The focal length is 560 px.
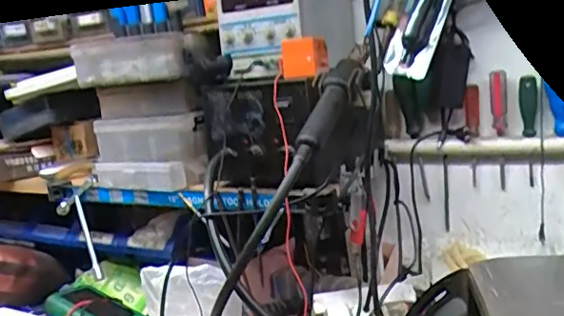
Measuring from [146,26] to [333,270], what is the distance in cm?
47.6

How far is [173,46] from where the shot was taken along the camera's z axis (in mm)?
724

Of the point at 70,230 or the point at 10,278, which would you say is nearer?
the point at 10,278

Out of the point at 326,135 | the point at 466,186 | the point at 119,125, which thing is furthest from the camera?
the point at 466,186

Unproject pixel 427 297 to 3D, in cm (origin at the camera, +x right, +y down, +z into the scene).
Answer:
(10.2, 9.8, 39.4)

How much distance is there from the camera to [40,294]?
911mm

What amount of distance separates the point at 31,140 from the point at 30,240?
0.212 metres

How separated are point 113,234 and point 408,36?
602 mm

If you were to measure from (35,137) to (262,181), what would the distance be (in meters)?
0.441

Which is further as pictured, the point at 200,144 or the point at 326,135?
the point at 200,144

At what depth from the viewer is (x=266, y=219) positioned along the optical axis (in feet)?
1.877

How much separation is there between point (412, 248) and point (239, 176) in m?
0.342

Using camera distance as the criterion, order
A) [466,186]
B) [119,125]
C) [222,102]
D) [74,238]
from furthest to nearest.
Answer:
[74,238]
[466,186]
[119,125]
[222,102]

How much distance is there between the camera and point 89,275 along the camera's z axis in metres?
0.987

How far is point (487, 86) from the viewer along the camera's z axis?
2.643ft

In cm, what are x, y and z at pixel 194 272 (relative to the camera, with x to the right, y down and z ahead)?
(-10.6, 14.0, 68.4)

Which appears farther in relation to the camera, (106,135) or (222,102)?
(106,135)

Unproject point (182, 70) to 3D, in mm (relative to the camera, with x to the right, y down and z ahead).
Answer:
(-136, -119, 767)

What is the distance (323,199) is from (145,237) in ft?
1.248

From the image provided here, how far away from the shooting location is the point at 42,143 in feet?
3.153

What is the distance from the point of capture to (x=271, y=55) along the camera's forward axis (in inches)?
29.27

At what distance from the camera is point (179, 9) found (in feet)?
2.632

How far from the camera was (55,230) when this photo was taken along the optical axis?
1018mm
